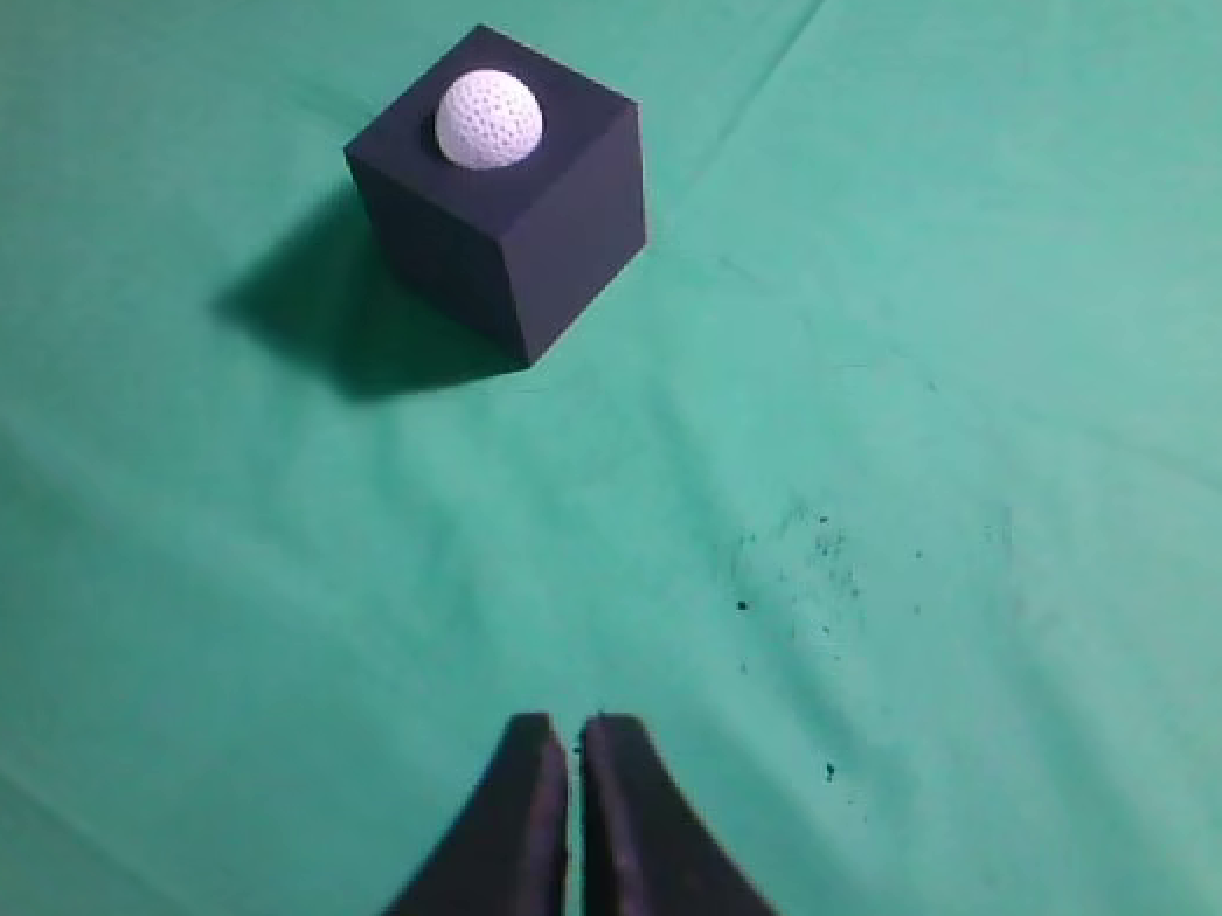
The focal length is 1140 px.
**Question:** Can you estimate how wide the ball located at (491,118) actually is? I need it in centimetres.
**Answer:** approximately 3.9 centimetres

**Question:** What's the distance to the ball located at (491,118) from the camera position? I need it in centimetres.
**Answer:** approximately 41.3 centimetres

